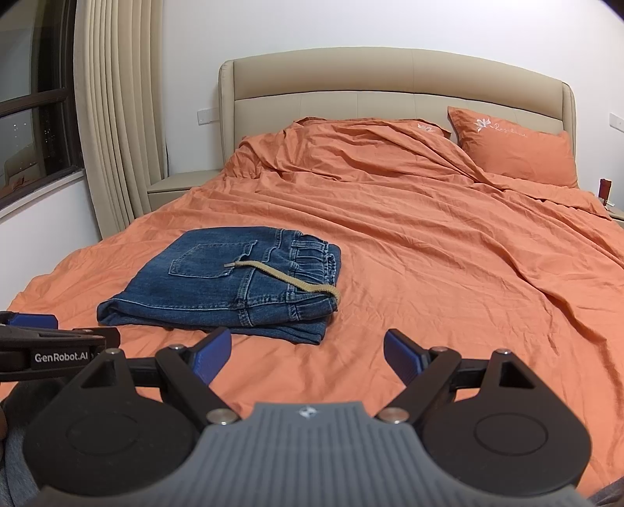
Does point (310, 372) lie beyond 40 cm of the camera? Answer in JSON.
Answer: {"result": false}
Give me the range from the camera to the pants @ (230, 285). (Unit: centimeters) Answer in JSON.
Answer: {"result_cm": 38.2}
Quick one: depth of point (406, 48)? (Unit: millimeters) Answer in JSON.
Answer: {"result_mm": 1072}
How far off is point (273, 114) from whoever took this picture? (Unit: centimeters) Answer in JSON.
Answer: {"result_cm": 130.5}
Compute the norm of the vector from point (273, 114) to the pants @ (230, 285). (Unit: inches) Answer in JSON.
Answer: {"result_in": 47.3}
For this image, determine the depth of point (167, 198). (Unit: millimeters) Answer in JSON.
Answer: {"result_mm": 1391}
